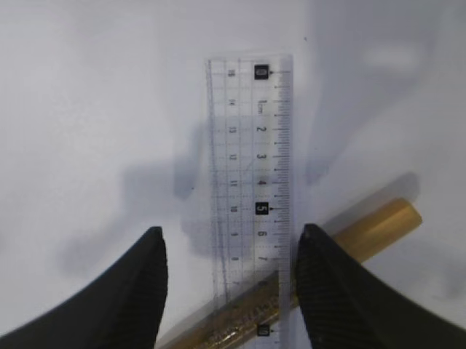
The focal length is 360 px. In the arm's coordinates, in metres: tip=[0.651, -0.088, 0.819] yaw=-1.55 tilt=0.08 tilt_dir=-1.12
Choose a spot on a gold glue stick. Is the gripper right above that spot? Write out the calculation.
Gold glue stick: pixel (379, 228)
Where the gripper would land: (226, 206)
Gap right in the image ≈ 0.058 m
Gap up in the image ≈ -0.007 m
Image right, in the arm's axes = (cos(yaw), sin(yaw)) = (cos(-1.55), sin(-1.55)) = (0.021, -1.000)
Image up, in the arm's axes = (-sin(yaw), cos(yaw)) = (1.000, 0.021)
Move = gap right × image right + gap up × image up = 0.058 × (0.021, -1.000) + (-0.007) × (1.000, 0.021) = (-0.006, -0.058) m
Goal = tip + move = (0.651, -0.088) + (-0.006, -0.058) = (0.645, -0.146) m
Length of the move = √((-0.006)² + (-0.058)²) = 0.058 m
Lined up (within 0.02 m)? 0.058 ≥ 0.02, so no
